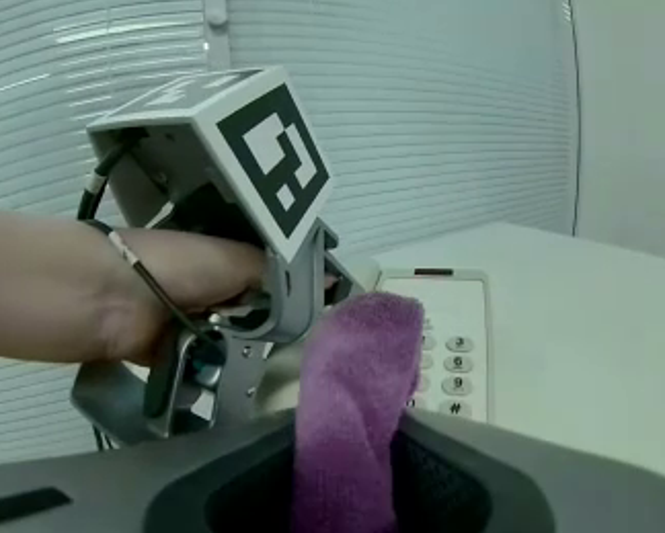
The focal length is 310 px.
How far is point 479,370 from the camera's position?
207 mm

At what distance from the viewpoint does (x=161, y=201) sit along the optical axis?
15.6cm

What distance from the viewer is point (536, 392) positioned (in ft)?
0.758

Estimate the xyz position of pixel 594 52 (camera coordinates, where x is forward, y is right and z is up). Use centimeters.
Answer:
(69.8, 87.6, 71.2)

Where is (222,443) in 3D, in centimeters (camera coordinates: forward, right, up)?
(7.3, -2.9, -4.6)

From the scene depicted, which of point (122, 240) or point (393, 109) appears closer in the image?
point (122, 240)

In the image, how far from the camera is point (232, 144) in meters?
0.102

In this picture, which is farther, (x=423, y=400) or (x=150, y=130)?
(x=423, y=400)

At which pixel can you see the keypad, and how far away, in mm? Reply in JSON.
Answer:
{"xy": [460, 359], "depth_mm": 218}

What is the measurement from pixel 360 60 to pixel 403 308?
58.9 centimetres

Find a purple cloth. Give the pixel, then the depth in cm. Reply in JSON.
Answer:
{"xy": [356, 425], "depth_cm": 8.1}

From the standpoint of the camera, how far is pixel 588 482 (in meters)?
0.045

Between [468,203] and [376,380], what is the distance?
29.23 inches

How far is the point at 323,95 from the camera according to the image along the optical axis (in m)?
0.519

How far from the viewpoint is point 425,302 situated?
278mm

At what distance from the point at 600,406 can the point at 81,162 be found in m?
0.693

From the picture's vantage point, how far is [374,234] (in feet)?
2.105

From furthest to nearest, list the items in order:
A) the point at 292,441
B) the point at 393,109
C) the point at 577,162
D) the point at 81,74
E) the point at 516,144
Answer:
the point at 577,162, the point at 516,144, the point at 393,109, the point at 81,74, the point at 292,441

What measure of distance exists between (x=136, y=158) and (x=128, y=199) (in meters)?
0.022
